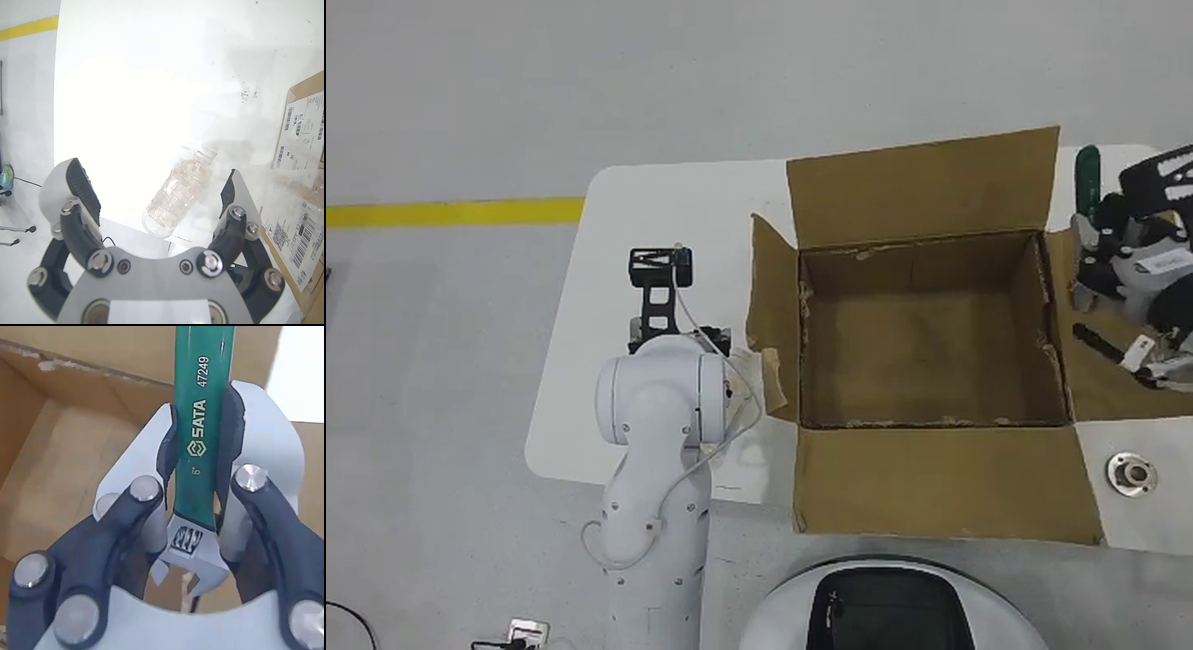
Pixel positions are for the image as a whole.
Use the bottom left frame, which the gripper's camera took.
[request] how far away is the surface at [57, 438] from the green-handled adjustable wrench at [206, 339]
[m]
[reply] ~0.388 m.
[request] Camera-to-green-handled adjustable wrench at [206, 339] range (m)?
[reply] ~0.110 m.
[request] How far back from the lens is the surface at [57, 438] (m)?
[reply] ~0.460 m.
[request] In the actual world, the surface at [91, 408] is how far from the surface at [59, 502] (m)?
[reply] ~0.135 m.
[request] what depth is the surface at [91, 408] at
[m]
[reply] ~0.457 m.
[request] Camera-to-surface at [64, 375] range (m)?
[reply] ~0.343 m.
